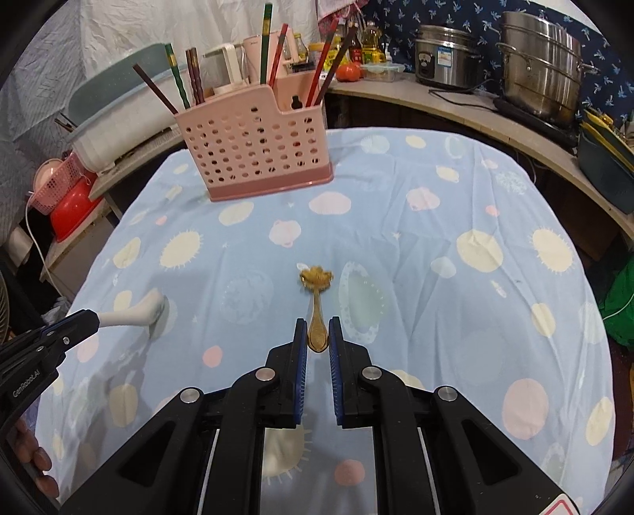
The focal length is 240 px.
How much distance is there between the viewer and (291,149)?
27.6cm

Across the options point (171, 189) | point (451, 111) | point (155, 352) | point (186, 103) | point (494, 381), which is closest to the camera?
point (494, 381)

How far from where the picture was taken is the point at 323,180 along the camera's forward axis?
311 mm

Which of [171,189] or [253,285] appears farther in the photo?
[171,189]

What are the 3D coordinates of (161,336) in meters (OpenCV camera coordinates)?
(-0.153, 0.068, 0.197)

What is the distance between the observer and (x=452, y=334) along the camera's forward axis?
16.0 cm

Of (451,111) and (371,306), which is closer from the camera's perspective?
(371,306)

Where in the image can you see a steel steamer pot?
(545, 65)

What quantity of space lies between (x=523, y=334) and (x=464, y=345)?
0.059 metres

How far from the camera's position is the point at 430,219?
0.784 feet

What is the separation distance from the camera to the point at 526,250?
0.188 metres

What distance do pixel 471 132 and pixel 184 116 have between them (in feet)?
1.903

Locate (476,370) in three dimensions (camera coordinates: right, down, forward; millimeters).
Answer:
(114, 75, 139)

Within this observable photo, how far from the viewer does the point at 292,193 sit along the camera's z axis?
0.303 m

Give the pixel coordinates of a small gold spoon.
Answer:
(317, 307)

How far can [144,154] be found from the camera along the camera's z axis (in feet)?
1.466

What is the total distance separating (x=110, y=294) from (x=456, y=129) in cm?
75.6

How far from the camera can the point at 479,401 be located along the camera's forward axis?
0.410 feet

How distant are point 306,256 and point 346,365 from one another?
0.159 m

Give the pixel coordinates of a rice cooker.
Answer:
(446, 56)
